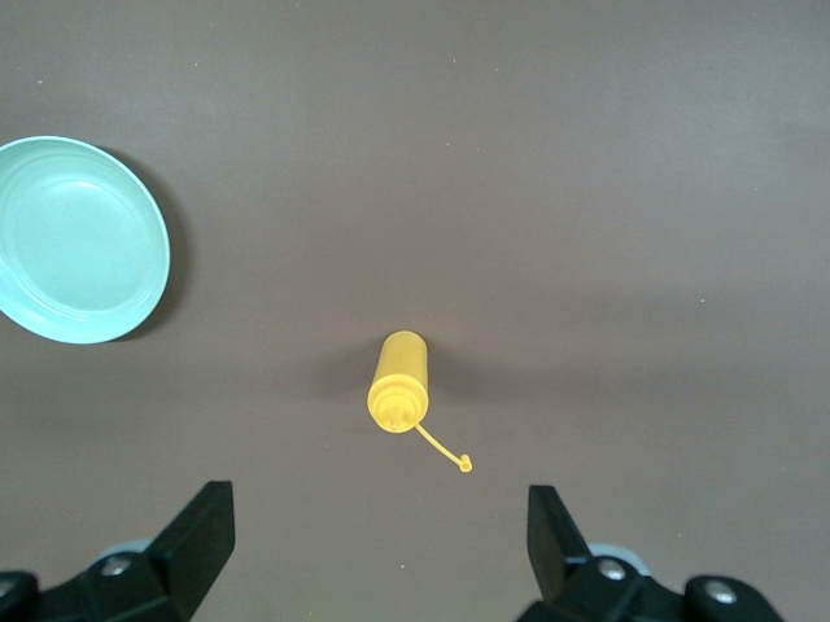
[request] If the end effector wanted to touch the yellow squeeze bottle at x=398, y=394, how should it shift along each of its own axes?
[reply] 0.2 centimetres left, 2.6 centimetres down, 21.1 centimetres forward
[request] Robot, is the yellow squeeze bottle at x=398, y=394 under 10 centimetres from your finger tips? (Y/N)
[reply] N
